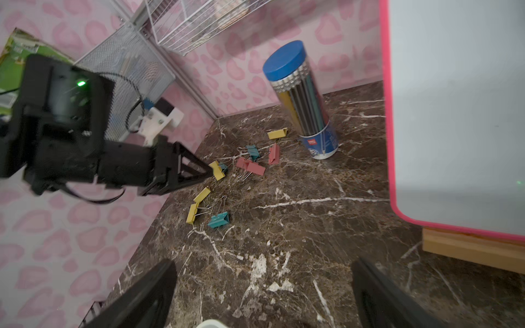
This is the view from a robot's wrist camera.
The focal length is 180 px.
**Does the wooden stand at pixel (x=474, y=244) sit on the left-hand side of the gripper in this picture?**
Nope

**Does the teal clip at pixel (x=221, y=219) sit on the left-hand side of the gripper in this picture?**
Yep

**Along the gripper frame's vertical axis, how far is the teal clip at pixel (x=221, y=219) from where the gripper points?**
21.2 centimetres down

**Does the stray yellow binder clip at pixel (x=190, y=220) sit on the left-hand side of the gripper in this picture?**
Yep

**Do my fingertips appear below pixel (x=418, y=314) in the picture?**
Nope

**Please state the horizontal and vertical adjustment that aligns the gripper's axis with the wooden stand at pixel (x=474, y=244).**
19.8 centimetres to the right; 4.9 centimetres down

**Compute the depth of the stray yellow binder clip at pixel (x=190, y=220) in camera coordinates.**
49.2 centimetres

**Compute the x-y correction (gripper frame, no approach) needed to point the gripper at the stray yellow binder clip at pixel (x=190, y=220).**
19.1 centimetres to the left; 25.7 centimetres down

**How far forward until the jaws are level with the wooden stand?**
6.0 centimetres

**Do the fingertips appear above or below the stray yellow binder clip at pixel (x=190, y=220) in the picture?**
Below

